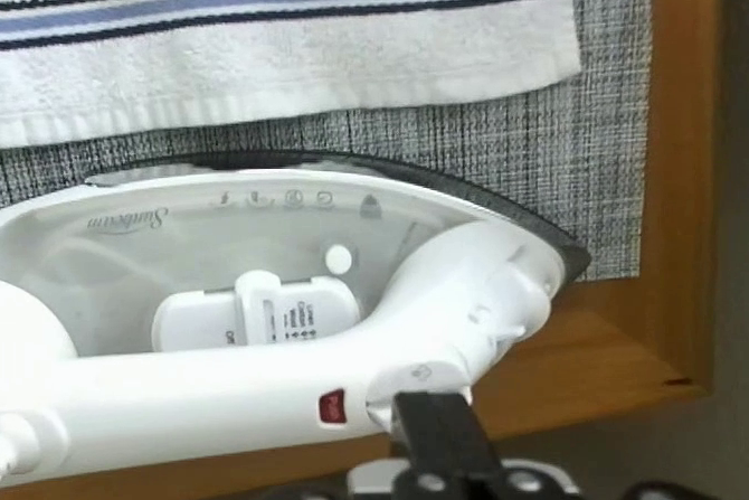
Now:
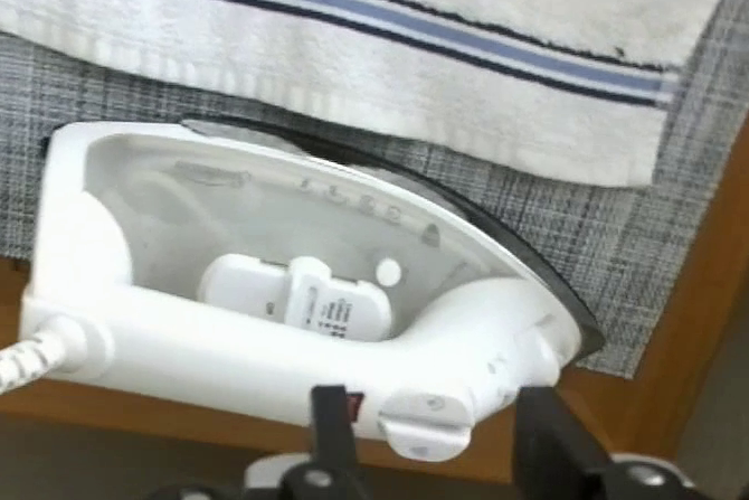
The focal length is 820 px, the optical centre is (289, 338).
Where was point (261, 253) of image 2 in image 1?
[202, 284]
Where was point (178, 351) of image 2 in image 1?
[139, 410]
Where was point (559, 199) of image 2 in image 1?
[496, 119]
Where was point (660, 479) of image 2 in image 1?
on the gripper
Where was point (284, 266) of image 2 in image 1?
[230, 289]
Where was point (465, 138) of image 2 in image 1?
[377, 91]
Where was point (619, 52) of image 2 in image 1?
out of view
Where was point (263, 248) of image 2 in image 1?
[203, 278]
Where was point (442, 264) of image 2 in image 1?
[391, 232]
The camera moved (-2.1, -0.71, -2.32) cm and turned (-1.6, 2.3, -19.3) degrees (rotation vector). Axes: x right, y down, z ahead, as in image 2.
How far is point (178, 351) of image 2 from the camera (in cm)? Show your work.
Match in image 1: (139, 410)
Lens distortion: small
Corrected for the turn = (139, 410) rotated by (1.6, -2.3, 19.3) degrees = (94, 328)
Parallax in x = 94 - 178 = -84 px
Pixels from centre = 94 - 289 = -195 px
Depth = (focal length * move right - pixels from centre * move ahead) / parallax = (820 * (-2.1) - (-195) * (-2.32)) / (-84) = (-1722 - 452.4) / (-84) = -2174.4 / (-84) = 25.9 cm
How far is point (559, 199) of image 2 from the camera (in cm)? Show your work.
Match in image 1: (496, 119)
Lens distortion: small
Corrected for the turn = (496, 119) rotated by (1.6, -2.3, 19.3) degrees = (527, 172)
Parallax in x = 527 - 559 = -32 px
Pixels from centre = 527 - 289 = 238 px
Depth = (focal length * move right - pixels from centre * move ahead) / parallax = (820 * (-2.1) - 238 * (-2.32)) / (-32) = (-1722 - (-552.16)) / (-32) = -1169.84 / (-32) = 36.6 cm
